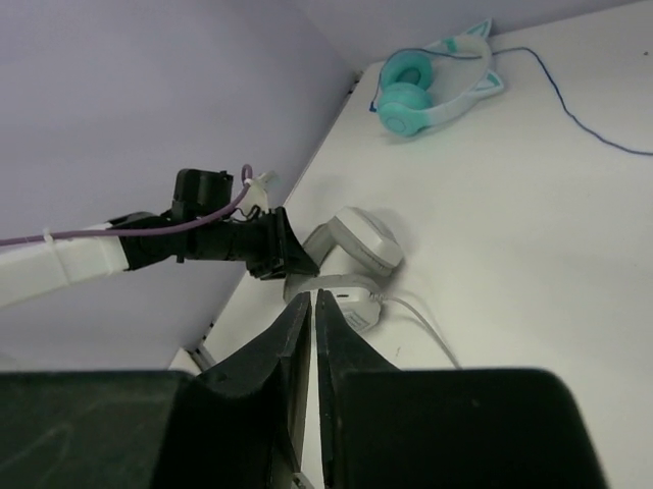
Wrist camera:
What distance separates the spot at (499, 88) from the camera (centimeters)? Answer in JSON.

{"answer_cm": 54.8}

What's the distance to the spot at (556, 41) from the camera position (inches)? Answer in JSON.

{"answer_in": 21.3}

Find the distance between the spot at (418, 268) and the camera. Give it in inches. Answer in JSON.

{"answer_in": 20.3}

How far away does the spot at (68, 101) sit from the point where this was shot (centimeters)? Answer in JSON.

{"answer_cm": 66.0}

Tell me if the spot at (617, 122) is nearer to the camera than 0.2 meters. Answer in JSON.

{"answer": false}

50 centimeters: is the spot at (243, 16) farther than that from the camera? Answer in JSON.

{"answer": true}

